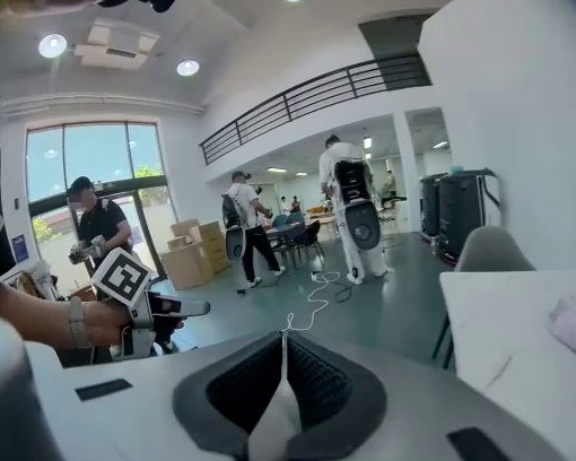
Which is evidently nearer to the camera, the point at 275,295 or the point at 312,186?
the point at 275,295

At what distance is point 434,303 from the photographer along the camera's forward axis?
1117mm

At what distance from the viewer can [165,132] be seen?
3.95m

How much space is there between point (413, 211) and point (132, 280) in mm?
3794

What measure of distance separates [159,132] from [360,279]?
5.92 metres

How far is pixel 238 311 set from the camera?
1.79 meters

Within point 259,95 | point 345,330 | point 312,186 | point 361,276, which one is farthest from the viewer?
point 312,186

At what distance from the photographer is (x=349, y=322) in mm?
1233

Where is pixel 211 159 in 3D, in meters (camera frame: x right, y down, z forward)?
(-2.319, -2.209, 4.889)

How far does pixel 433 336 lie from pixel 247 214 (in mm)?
2253

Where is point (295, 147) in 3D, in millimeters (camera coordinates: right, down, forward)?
(180, -2047, 4054)

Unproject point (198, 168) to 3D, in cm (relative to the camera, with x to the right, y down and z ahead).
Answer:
(-274.8, -195.0, 485.5)

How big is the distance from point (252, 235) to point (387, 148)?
17.078 feet

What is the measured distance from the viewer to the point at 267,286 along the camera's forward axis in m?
2.26

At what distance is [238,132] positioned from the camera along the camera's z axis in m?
4.09

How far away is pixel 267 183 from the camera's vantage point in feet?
20.17

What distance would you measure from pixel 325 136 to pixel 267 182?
3.02 meters

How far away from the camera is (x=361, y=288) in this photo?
1.67 metres

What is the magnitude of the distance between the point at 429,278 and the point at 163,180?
5948 mm

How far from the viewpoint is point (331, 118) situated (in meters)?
3.12

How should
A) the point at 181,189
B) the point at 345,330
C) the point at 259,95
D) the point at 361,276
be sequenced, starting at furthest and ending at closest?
the point at 181,189 > the point at 259,95 > the point at 361,276 > the point at 345,330

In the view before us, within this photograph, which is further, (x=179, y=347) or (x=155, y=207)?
(x=155, y=207)

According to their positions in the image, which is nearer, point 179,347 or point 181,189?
point 179,347
